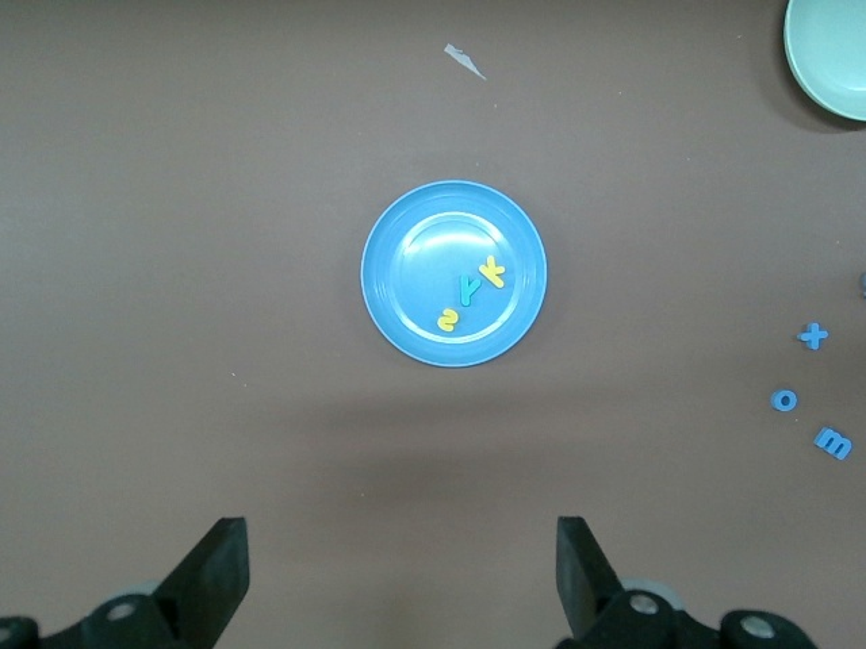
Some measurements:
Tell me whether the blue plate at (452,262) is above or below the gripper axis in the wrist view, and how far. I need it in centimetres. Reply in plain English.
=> Target offset 9.9 centimeters up.
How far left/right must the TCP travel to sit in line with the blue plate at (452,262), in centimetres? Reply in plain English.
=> Just about 2.6 centimeters to the right.
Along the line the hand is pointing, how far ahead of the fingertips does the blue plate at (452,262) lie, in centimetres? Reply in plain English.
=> 41.7 centimeters in the pointing direction.
